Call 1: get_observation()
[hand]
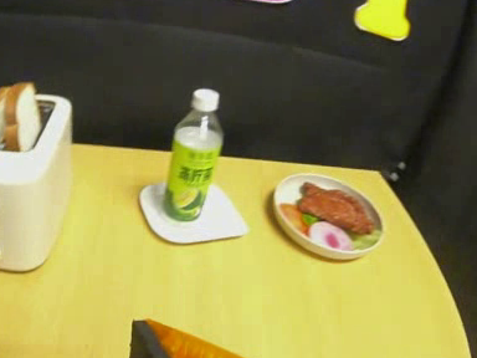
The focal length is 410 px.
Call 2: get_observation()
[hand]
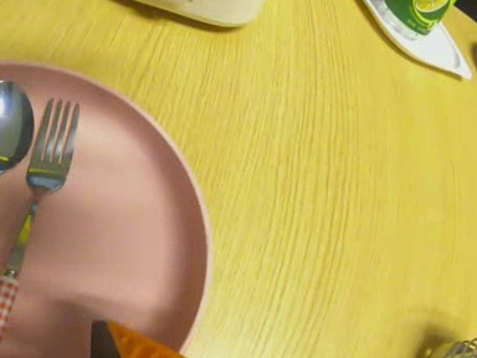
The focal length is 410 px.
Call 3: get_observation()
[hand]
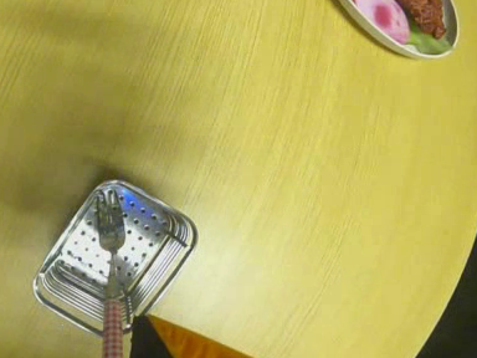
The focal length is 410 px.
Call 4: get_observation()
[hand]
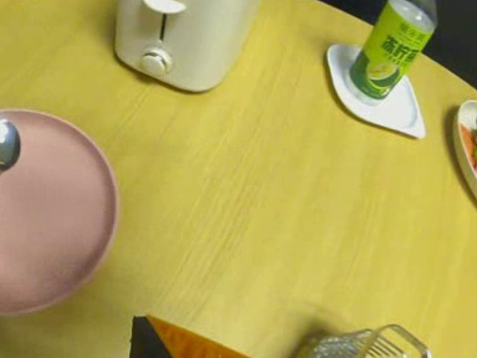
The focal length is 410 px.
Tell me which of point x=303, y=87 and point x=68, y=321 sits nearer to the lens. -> Point x=68, y=321.
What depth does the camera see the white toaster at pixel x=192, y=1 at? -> Roughly 32.7 cm.
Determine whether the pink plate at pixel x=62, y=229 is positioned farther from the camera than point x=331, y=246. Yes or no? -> No.
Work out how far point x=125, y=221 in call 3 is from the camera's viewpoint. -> Roughly 31.8 cm.
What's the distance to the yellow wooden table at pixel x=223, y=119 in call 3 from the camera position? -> Roughly 35.2 cm.
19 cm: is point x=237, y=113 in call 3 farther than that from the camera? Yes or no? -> Yes.
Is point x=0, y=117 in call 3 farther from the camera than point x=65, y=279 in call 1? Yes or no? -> No.
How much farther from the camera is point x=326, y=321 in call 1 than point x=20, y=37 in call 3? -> 17.7 cm.
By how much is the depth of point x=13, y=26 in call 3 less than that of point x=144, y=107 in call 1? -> 46.1 cm.
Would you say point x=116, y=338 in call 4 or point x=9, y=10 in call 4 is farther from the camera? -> Point x=9, y=10 in call 4.
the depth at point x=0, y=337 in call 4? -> Roughly 25.7 cm.
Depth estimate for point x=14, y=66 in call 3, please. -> Roughly 30.8 cm.
